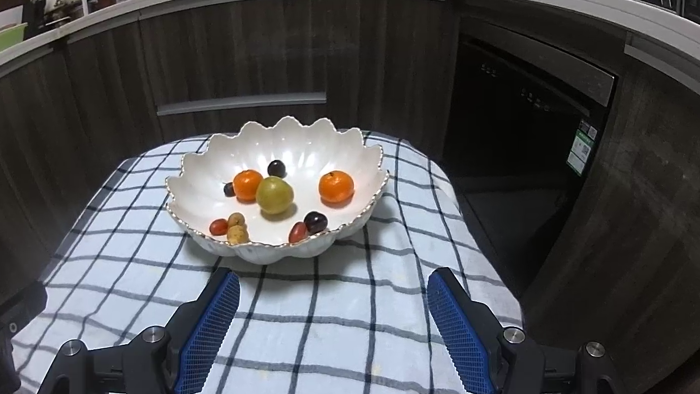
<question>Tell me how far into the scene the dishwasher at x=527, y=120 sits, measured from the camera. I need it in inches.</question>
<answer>21.3 inches from the camera.</answer>
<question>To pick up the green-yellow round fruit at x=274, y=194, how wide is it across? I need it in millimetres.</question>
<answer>About 47 millimetres, judging by the image.</answer>
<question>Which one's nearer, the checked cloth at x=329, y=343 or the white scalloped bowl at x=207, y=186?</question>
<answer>The checked cloth is nearer the lens.</answer>
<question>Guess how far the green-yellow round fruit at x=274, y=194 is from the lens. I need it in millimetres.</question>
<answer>I'd estimate 373 millimetres.</answer>
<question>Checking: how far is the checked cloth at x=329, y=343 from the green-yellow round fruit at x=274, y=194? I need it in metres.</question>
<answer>0.187 metres</answer>
